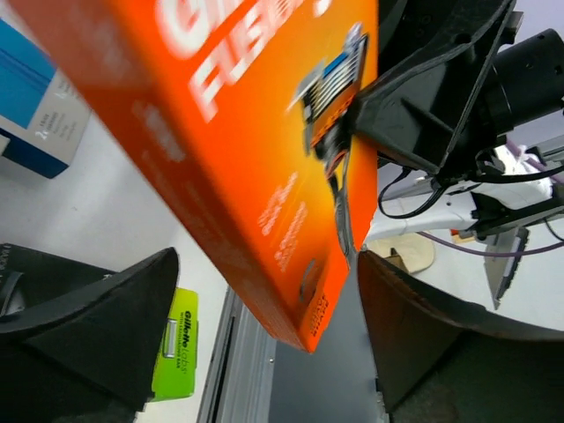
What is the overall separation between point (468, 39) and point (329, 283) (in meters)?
0.134

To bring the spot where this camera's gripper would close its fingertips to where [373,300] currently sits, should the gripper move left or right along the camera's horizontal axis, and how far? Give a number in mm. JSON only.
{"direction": "right", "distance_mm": 38}

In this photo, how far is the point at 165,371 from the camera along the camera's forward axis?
30.0 cm

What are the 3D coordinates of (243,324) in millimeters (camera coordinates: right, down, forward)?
(-52, 156, 493)

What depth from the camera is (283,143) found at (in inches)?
3.90

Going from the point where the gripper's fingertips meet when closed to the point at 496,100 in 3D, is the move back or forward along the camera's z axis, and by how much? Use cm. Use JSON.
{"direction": "forward", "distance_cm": 8.9}

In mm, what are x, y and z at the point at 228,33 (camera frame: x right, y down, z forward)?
(-10, -37, 70)

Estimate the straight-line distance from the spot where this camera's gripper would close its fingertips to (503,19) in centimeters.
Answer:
16.5

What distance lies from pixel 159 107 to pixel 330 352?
2.289ft

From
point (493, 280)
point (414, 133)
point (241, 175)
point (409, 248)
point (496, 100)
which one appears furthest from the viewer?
point (409, 248)

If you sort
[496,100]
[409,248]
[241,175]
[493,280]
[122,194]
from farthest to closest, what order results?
[409,248], [493,280], [122,194], [496,100], [241,175]

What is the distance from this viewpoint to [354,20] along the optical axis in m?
0.117

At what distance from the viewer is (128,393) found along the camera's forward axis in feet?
0.325

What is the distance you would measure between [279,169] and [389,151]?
8.2 cm

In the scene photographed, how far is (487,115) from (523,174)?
15.5 cm

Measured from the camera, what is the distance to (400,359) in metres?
0.096

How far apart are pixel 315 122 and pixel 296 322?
0.080 meters

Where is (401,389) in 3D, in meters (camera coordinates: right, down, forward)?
(0.034, 0.048, 0.095)

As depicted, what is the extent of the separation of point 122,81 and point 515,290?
2.655 m

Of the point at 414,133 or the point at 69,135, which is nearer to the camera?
the point at 414,133

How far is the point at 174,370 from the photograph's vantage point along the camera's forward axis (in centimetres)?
30.7

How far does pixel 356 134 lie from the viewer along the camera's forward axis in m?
0.139

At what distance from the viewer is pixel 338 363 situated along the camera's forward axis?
27.61 inches

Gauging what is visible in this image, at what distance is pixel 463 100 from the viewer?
7.03 inches

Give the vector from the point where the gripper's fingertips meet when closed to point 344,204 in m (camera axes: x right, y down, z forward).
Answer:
(0.033, -0.022, 0.004)

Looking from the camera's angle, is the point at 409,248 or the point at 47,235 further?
the point at 409,248
